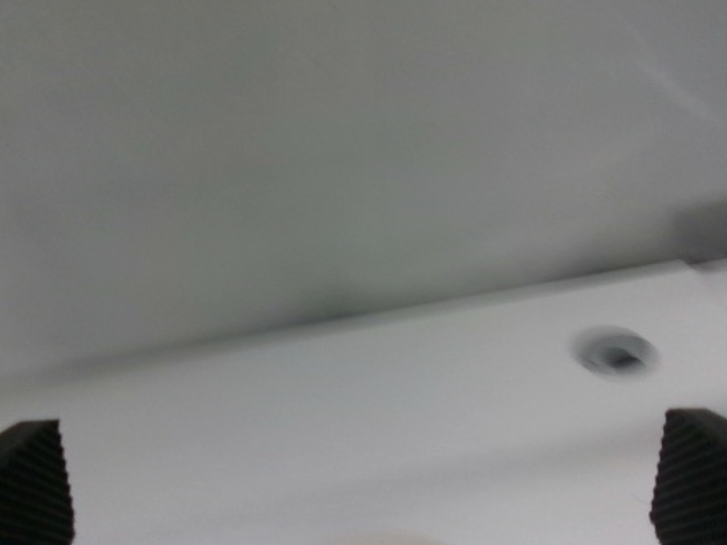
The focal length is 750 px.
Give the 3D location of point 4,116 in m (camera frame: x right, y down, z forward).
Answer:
(-0.259, -0.112, 0.534)

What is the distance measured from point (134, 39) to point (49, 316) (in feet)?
0.823

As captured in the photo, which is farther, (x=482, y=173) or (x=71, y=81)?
(x=482, y=173)

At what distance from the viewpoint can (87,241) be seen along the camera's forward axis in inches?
23.65

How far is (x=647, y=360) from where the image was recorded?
23.34 inches

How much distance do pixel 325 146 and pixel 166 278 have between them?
0.580ft

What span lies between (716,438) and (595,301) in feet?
1.909

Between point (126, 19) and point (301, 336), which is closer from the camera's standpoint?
point (126, 19)

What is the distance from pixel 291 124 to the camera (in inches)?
23.07

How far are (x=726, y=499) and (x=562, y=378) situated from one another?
1.634 feet

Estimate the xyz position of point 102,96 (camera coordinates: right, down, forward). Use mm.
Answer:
(-190, -128, 542)

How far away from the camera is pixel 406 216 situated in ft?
2.153

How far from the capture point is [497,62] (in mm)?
599

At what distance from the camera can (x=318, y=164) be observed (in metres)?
0.609

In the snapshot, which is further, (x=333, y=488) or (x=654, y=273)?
(x=654, y=273)

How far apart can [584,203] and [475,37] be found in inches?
7.73

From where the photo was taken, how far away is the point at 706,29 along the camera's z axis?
0.631m

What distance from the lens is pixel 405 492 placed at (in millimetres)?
508

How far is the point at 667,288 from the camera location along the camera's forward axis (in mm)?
673

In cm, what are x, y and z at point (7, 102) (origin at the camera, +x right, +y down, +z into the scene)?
(-25.4, -12.1, 52.9)

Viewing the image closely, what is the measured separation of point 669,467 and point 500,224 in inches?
22.68
